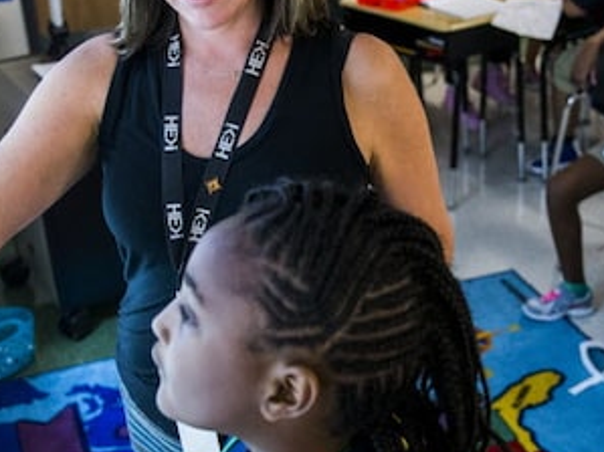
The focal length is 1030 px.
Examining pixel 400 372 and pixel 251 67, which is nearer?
pixel 400 372

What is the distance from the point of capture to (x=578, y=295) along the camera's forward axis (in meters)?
3.42

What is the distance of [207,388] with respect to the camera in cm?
89

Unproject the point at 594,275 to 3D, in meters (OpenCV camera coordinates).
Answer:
(1.06, 0.18, 3.68)

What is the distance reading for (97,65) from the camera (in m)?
1.38

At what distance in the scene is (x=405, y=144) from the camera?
1.39 m

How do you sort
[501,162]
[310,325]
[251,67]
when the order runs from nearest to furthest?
[310,325]
[251,67]
[501,162]

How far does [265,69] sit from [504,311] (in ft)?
7.48

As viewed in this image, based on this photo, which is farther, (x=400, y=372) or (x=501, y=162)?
(x=501, y=162)

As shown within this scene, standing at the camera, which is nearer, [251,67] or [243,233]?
[243,233]

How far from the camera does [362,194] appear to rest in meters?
0.97

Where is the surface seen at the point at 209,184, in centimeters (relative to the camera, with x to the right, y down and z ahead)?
(-12, -5, 134)

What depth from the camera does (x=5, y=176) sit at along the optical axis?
132 cm

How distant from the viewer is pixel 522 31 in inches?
157

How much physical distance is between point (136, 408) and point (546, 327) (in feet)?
6.96

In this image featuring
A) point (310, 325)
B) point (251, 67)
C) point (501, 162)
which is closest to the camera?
point (310, 325)

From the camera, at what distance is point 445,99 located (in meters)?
5.44

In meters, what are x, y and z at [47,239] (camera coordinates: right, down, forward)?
(-0.81, 0.05, 3.39)

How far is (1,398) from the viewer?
3206mm

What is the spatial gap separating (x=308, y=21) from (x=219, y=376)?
25.4 inches

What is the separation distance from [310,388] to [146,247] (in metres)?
0.59

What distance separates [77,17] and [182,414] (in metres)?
4.89

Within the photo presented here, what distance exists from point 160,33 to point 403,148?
1.17 feet
